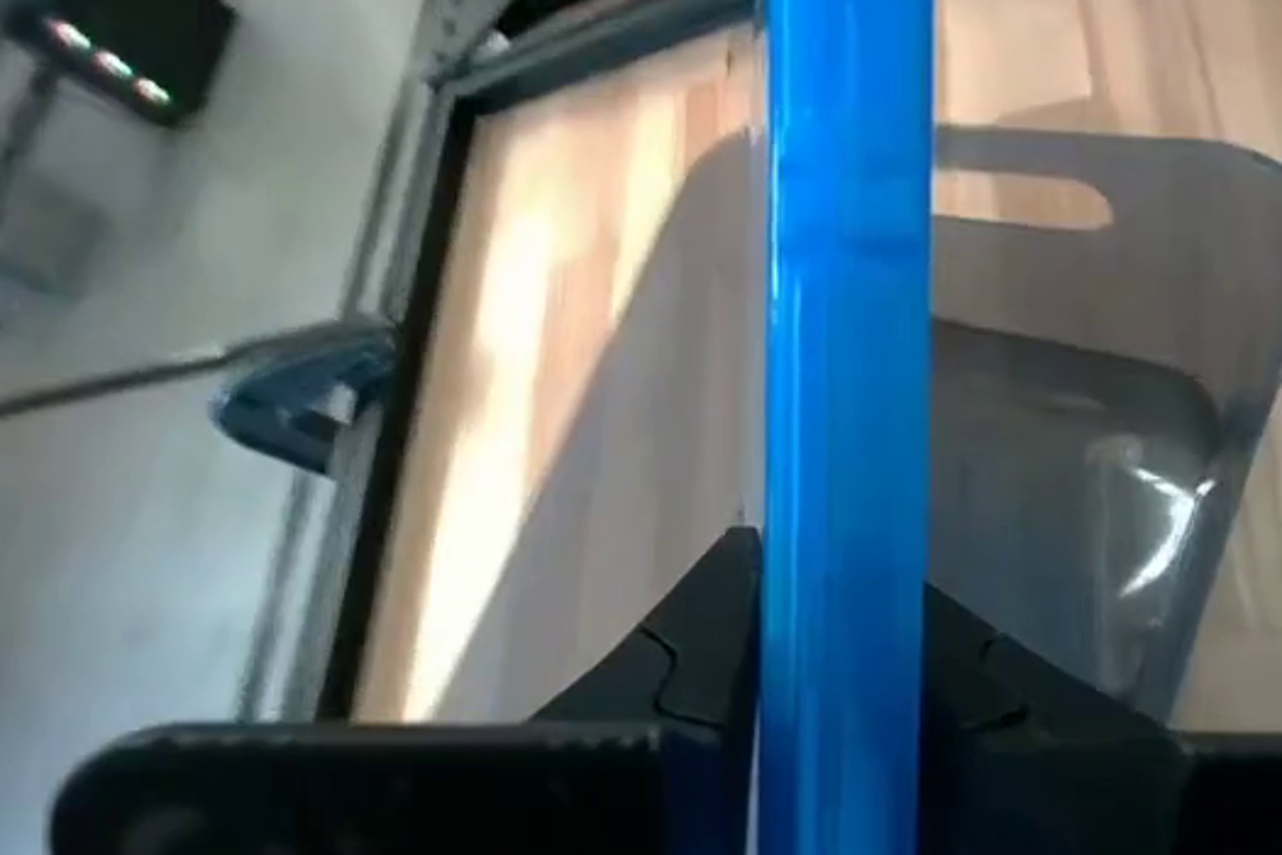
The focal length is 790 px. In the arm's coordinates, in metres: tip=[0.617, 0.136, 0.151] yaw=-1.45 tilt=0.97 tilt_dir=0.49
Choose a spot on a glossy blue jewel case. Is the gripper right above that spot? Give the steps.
Glossy blue jewel case: at (848, 355)
Where the gripper would land: (995, 716)
Gap right in the image ≈ 0.024 m, ignoring height (the point only appears left of the landing spot because of the viewpoint)
Gap up in the image ≈ -0.001 m
Image right, in the arm's axes = (cos(yaw), sin(yaw)) = (cos(-1.45), sin(-1.45)) = (0.121, -0.993)
Image up, in the arm's axes = (-sin(yaw), cos(yaw)) = (0.993, 0.121)
Move = gap right * image right + gap up * image up = 0.024 * (0.121, -0.993) + (-0.001) * (0.993, 0.121) = (0.002, -0.024) m
Goal = tip + move = (0.617, 0.136) + (0.002, -0.024) = (0.619, 0.112) m
Length of the move = sqrt(0.002^2 + (-0.024)^2) = 0.024 m
Lined up (within 0.02 m)? 0.024 >= 0.02, so no
